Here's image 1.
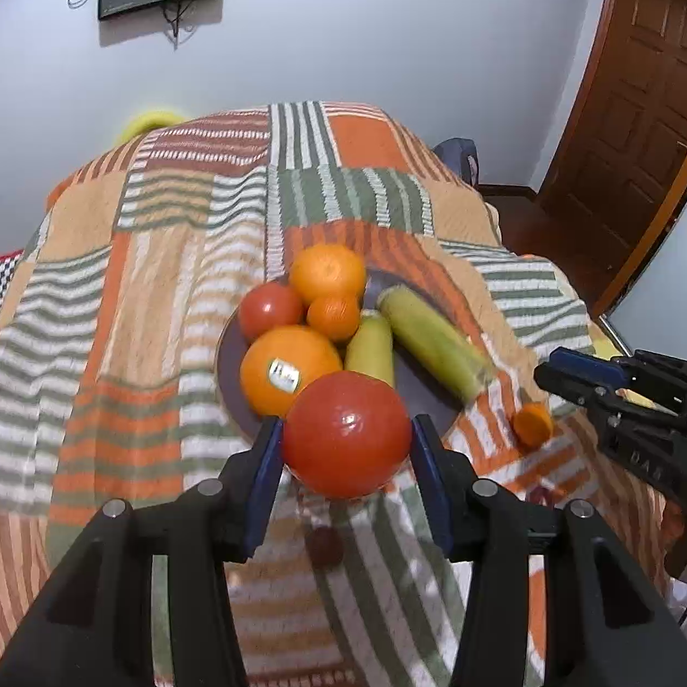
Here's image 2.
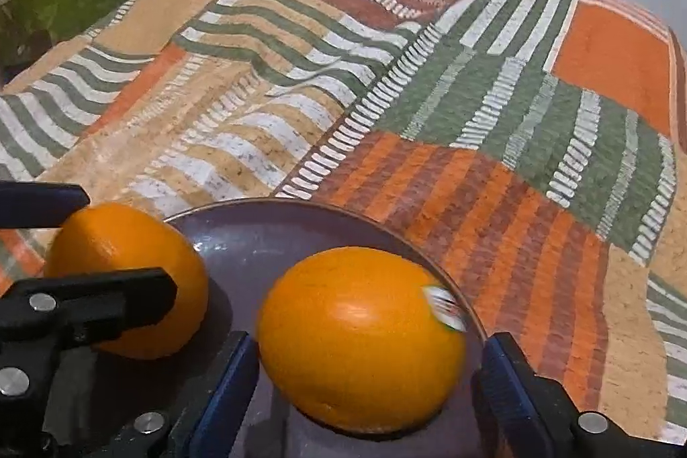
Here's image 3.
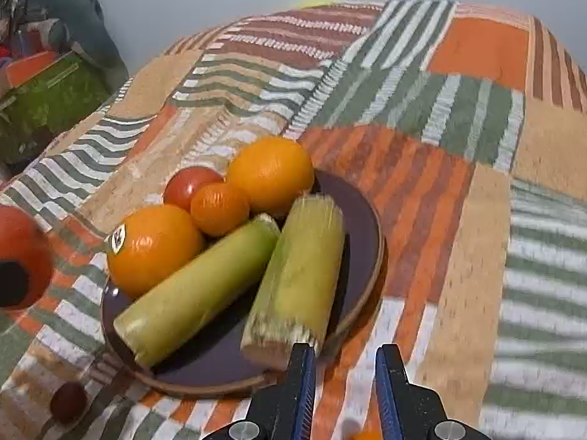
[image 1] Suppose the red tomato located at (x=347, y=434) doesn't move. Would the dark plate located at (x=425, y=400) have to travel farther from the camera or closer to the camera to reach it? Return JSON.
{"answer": "closer"}
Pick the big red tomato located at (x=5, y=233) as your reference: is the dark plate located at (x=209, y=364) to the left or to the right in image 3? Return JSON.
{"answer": "right"}
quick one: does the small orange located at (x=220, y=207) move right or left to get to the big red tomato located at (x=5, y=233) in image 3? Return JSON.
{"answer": "left"}
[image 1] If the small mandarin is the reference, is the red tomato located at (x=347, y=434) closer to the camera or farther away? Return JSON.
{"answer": "closer"}
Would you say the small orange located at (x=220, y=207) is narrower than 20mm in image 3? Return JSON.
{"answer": false}
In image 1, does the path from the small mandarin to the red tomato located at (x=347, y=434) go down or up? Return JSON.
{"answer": "down"}
